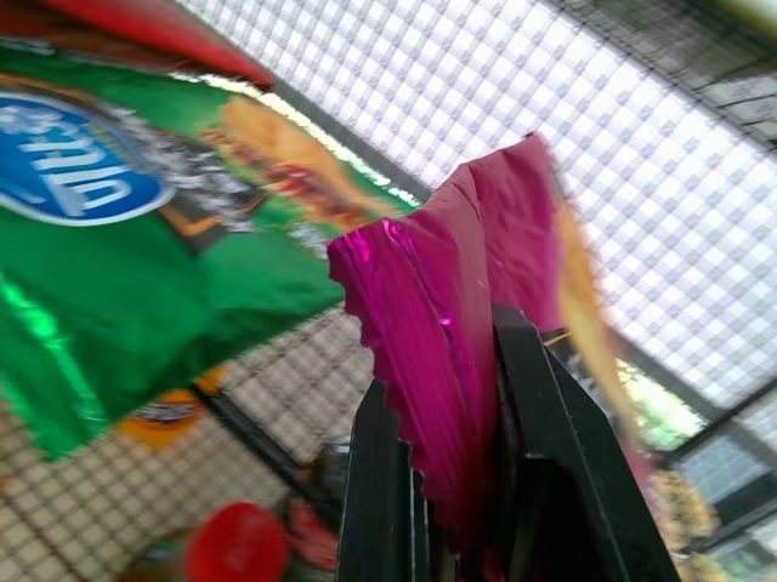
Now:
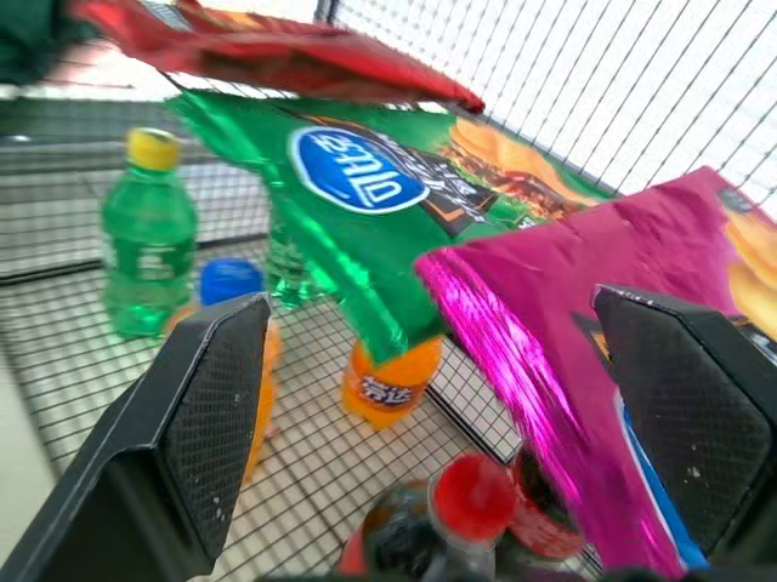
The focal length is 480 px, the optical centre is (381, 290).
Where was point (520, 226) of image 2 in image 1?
[291, 233]
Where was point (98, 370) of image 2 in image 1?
out of view
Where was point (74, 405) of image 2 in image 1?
out of view
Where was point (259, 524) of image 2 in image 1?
out of view
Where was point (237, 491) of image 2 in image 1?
on the gripper
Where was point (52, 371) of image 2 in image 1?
out of view
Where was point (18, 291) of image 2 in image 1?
out of view
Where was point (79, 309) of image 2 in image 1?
out of view
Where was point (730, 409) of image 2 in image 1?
on the gripper
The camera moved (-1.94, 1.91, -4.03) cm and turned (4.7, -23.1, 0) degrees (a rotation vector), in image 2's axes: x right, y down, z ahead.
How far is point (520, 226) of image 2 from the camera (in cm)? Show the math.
Same point in image 1: (291, 233)
Lens distortion: small
Without the rotation = (291, 233) rotated by (-4.7, 23.1, 0) degrees = (487, 273)
Parallax in y = 273 - 226 = 47 px
Pixels from centre = 273 - 290 = -17 px
Depth = (focal length * move down - pixels from centre * move ahead) / parallax = (480 * 1.91 - (-17) * (-4.03)) / 47 = (916.8 - 68.51) / 47 = 848.29 / 47 = 18.0 cm
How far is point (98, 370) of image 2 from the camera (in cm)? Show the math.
Same point in image 1: out of view, so can't triangulate
Estimated depth: about 34.6 cm
